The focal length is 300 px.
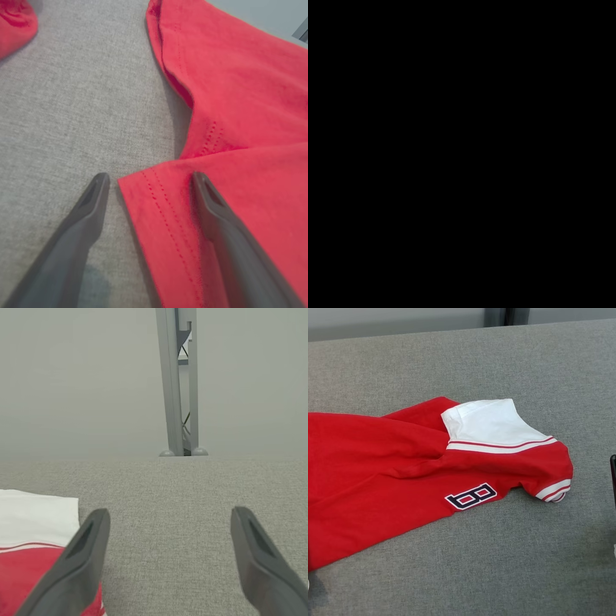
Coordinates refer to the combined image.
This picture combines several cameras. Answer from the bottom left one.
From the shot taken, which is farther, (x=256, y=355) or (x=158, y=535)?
(x=256, y=355)

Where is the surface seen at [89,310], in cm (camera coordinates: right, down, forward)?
(-12.3, -29.0, 60.4)

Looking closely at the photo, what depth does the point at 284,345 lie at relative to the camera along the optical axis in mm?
585

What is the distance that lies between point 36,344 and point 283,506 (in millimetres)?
580

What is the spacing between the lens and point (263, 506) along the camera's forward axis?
0.938 ft

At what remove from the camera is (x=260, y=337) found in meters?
0.59

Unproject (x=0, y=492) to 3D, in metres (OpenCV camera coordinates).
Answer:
(-0.139, 0.028, 0.277)

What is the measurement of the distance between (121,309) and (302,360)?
36.1 cm

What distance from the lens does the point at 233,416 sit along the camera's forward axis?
66.1cm

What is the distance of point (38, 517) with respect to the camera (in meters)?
0.25

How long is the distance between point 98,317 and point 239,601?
1.909 ft

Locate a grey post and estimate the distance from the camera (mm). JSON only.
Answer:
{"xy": [175, 368], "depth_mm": 636}

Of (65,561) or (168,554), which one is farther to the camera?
(168,554)

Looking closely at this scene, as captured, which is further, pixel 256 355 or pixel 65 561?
pixel 256 355

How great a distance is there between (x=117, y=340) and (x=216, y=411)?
25.0cm

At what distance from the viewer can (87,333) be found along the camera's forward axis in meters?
0.62

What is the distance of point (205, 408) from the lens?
0.67 m

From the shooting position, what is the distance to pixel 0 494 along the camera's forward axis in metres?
0.27
